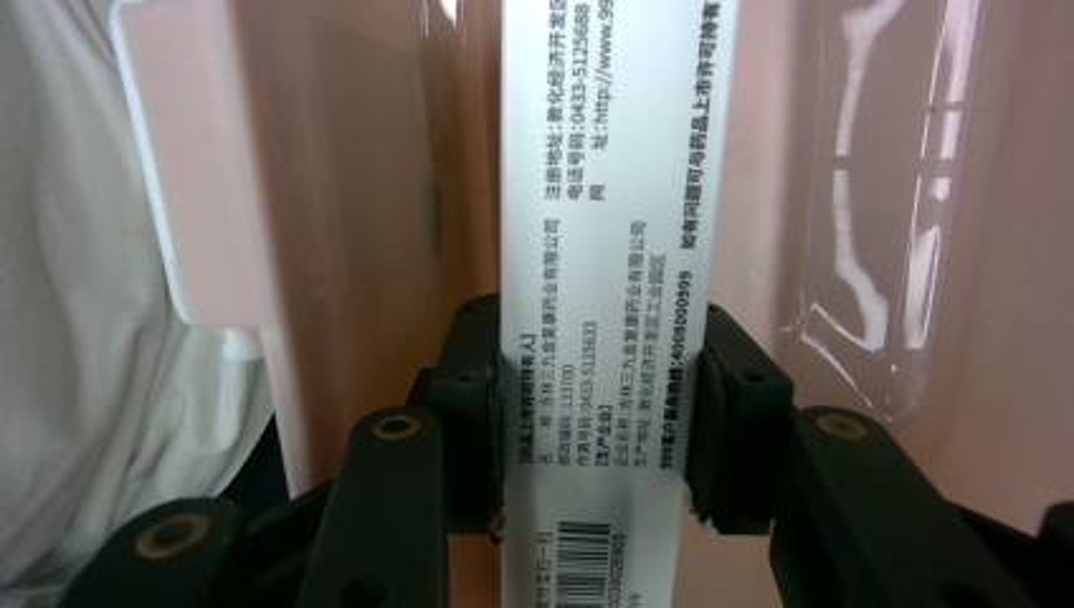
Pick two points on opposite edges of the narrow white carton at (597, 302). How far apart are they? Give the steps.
True span ≈ 2.9 cm
Edge pixels: (502, 302), (705, 302)
Apparent span = 705 - 502 = 203 px
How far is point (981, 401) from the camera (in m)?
0.188
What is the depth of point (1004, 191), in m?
0.169
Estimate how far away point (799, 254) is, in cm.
17.8
